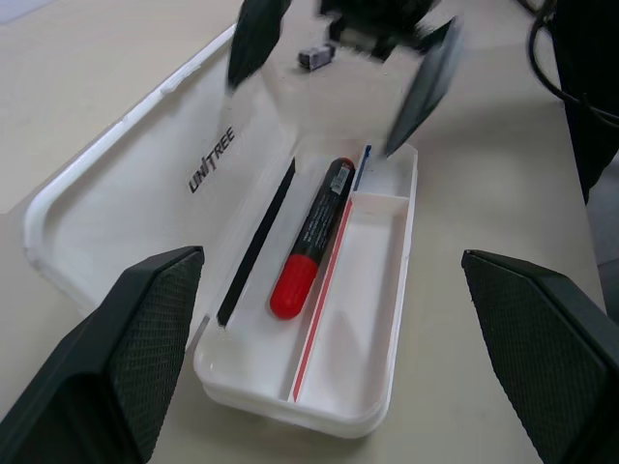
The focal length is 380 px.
sensor-to-surface at <208, 363> distance: 17.8 cm
the surface at <248, 297> observed depth: 20.8 cm
the surface at <369, 241> camera distance: 22.9 cm
distance from camera to the surface at <300, 137>: 29.0 cm
closest to lens, the surface at <161, 323> or the surface at <155, 118>: The surface at <161, 323>
camera-to-surface at <329, 204> distance: 23.4 cm
the surface at <369, 241> → the surface at <329, 204> length: 3.3 cm
